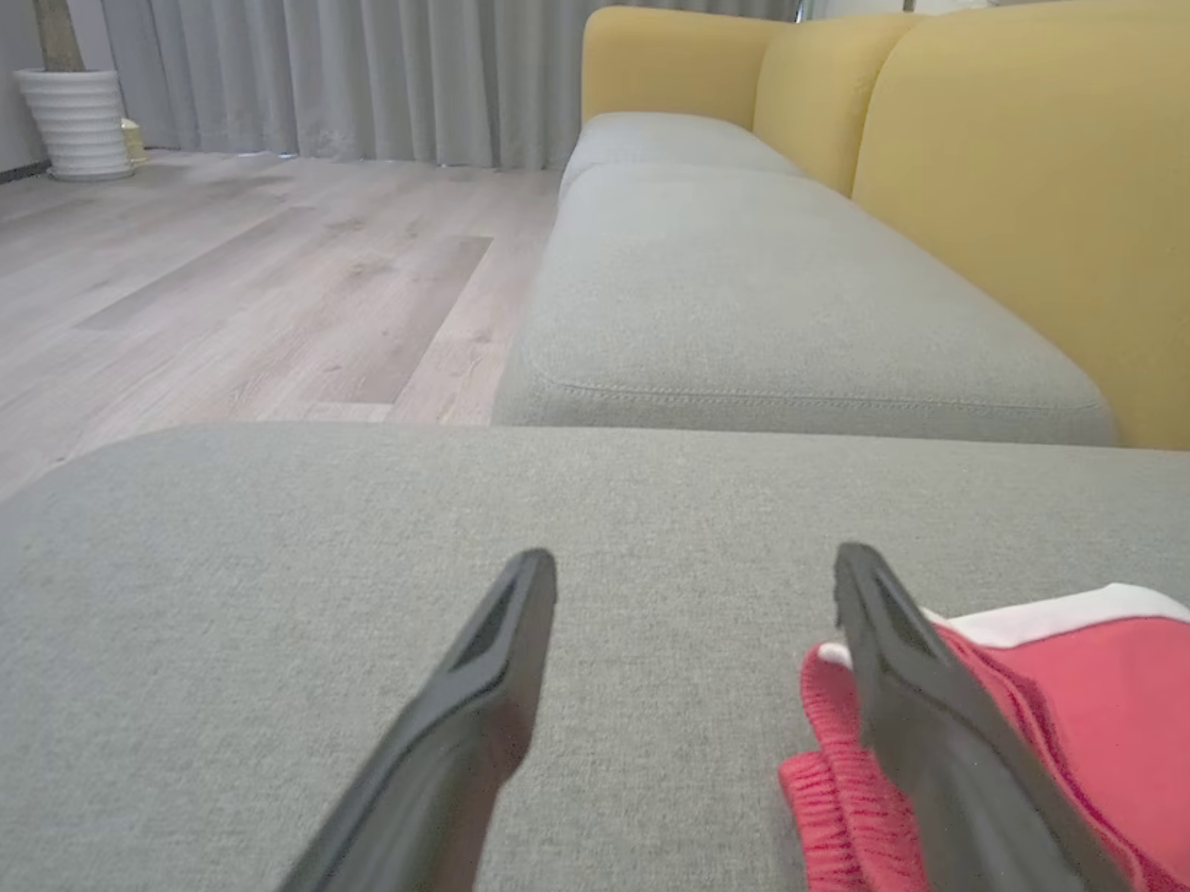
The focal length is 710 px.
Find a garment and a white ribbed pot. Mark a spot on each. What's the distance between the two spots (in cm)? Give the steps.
Garment: pixel (1118, 688), depth ≈ 20.1 cm
White ribbed pot: pixel (76, 102), depth ≈ 246.3 cm
Offset across the image ≈ 281.3 cm
Depth offset = 246.3 - 20.1 = 226.2 cm
Distance = sqrt(offset across the image^2 + depth offset^2) = sqrt(281.3^2 + 226.2^2) = 361.0 cm
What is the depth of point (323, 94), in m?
3.187
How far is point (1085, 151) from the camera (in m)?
0.756
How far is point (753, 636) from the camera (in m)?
0.267
